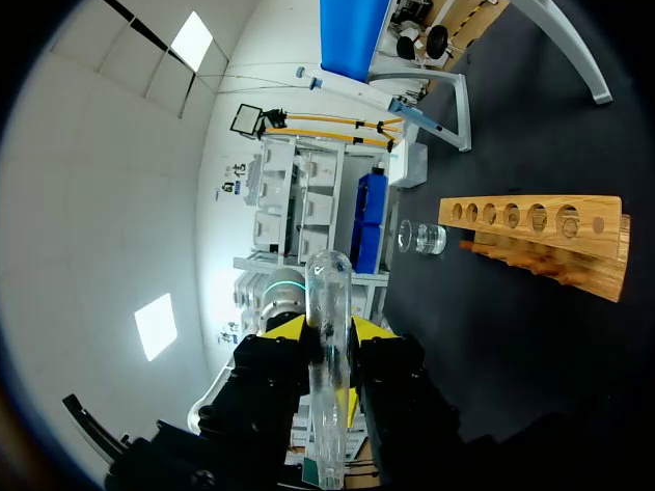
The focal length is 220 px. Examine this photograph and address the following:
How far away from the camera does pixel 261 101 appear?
2.125m

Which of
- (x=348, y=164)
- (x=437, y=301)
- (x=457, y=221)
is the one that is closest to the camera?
(x=457, y=221)

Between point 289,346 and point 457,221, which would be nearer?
point 289,346

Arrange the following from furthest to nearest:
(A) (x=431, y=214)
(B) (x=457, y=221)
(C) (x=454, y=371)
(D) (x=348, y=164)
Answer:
(D) (x=348, y=164) → (A) (x=431, y=214) → (C) (x=454, y=371) → (B) (x=457, y=221)

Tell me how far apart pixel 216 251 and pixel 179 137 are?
1427 millimetres

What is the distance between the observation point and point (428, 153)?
0.472m

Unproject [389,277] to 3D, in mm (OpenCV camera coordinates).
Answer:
(213, 111, 727)

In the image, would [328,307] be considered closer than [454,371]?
Yes

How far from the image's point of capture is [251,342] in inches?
4.80

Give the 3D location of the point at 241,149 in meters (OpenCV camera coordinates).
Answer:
(-1.007, -1.101, 2.236)

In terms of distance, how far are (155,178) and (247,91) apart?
5.045 ft

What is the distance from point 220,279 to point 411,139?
264.8cm

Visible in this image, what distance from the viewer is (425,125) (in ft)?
0.897

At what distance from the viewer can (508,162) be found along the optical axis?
0.204m

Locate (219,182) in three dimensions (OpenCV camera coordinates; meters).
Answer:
(-1.285, -0.742, 2.302)

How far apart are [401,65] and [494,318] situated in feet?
9.852

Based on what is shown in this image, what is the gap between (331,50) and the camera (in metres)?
0.194

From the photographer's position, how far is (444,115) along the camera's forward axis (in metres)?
0.369

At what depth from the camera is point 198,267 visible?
8.167 ft

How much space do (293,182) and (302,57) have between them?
1.779 m

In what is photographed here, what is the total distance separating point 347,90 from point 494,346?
0.404 m

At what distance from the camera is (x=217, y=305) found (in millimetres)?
2568

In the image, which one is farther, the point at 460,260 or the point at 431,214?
the point at 431,214
